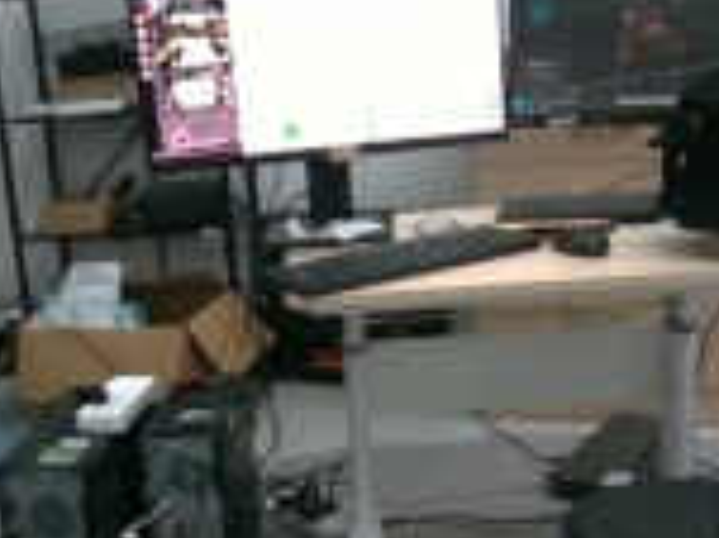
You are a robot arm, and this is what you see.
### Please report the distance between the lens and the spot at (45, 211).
313.9 cm.

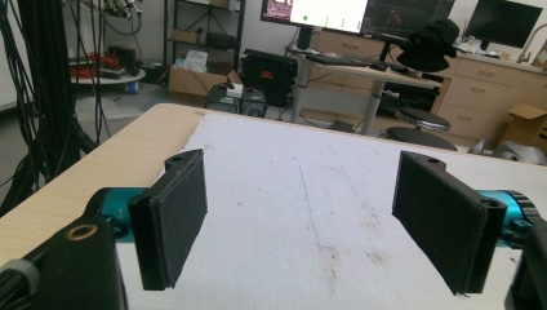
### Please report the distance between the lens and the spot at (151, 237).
6.9 cm.

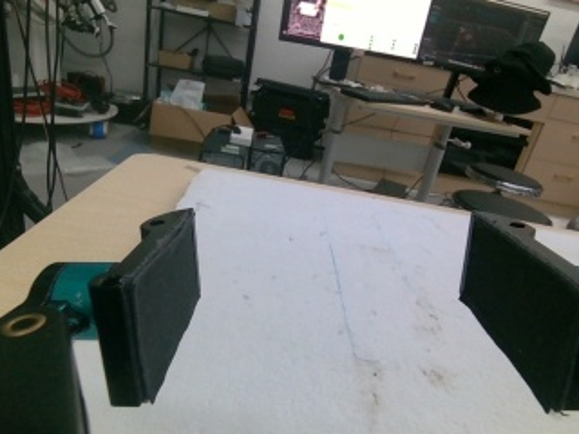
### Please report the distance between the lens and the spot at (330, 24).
160.1 cm.

